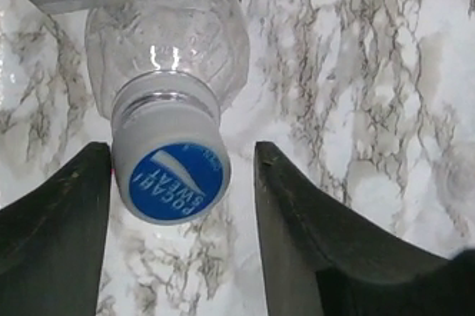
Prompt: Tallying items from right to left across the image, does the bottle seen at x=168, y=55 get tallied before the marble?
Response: no

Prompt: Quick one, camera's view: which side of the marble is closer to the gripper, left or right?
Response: left

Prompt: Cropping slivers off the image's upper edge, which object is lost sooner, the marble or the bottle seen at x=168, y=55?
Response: the marble

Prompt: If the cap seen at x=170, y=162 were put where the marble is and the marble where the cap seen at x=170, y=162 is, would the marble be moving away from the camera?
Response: no

